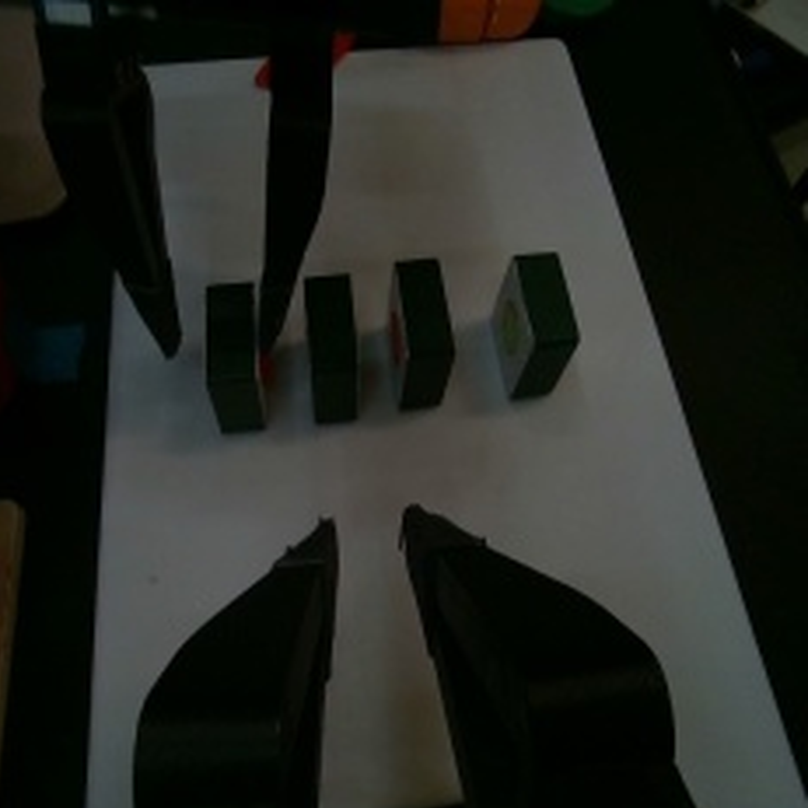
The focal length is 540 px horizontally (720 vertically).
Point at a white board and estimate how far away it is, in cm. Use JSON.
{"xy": [470, 159], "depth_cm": 27.3}
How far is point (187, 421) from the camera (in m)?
0.226
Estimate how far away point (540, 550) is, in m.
0.214
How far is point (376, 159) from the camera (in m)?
0.271
